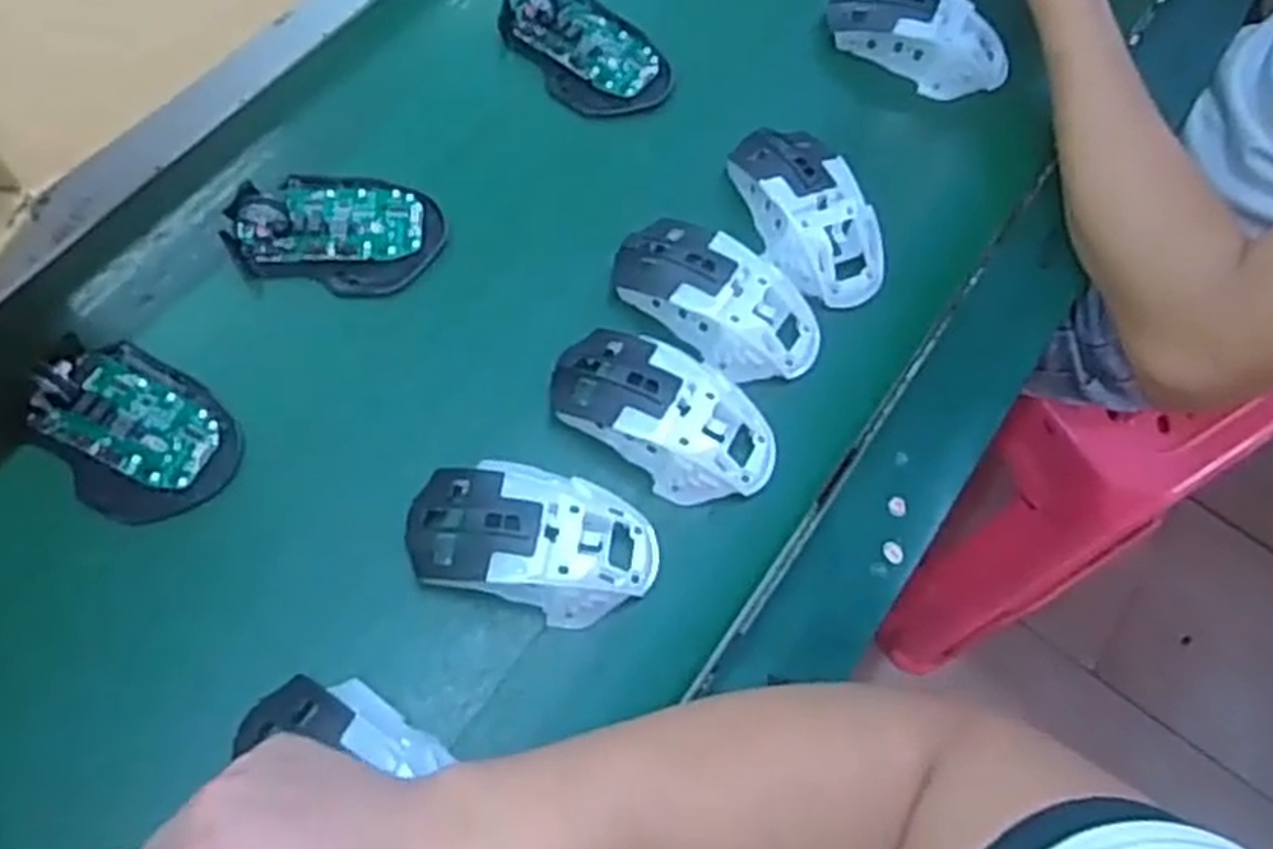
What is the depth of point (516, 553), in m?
0.446
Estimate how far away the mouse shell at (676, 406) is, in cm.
49.7
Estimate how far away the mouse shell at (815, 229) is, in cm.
56.2
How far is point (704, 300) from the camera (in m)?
0.513
